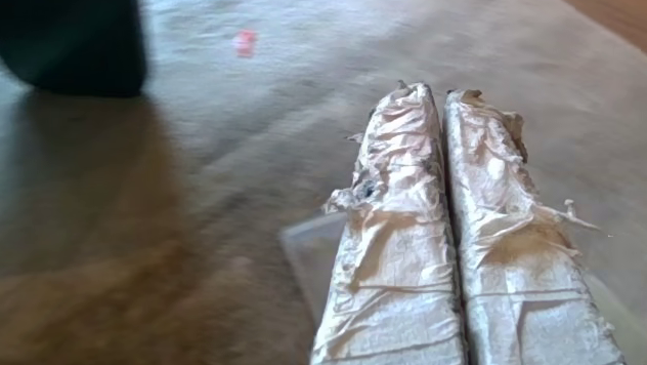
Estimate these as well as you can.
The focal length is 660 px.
Input: Answer this for the image: pixel (200, 286) closer to the camera than pixel (325, 47)? (yes/no)
Output: Yes
Input: What's the z-distance of pixel (376, 36) from the camera, in metres?
Output: Approx. 1.120 m
Input: distance from camera to pixel (318, 42), in metres?
Output: Approx. 1.118 m
Input: Depth estimate for pixel (83, 243), please. (in metres)
Output: Approx. 0.887 m
Input: More than 0.44 m between the camera and pixel (125, 342)? (yes/no)
Output: Yes
Input: Is pixel (65, 321) out past 0.4 m from the camera? (yes/no)
Output: Yes
Input: Not the pixel distance, the real one: how far is pixel (83, 243) from pixel (200, 286), in metres?
Output: Approx. 0.173 m
Input: How far do you reckon pixel (376, 36) is from pixel (125, 342), in metres?
Output: Approx. 0.629 m
